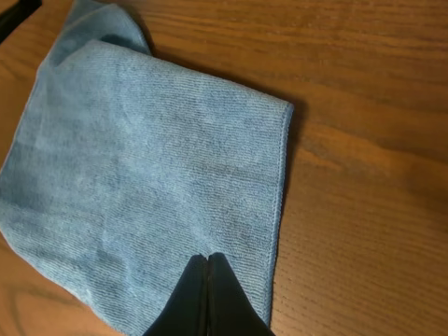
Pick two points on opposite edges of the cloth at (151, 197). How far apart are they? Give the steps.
Physical size: about 21.5 cm
Edge pixels: (91, 306), (218, 78)
Size in the image = sqrt((218 - 91)^2 + (306 - 78)^2) = 261 px
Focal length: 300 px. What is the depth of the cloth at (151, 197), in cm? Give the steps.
Distance from the camera = focal length * physical size / size in the image = 300 * 21.5 / 261 = 24.7 cm
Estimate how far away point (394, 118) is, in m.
0.18
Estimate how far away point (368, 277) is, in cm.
17.5
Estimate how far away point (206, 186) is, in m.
0.23
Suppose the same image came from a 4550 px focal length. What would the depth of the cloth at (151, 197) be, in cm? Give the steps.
Distance from the camera = focal length * physical size / size in the image = 4550 * 21.5 / 261 = 374.8 cm
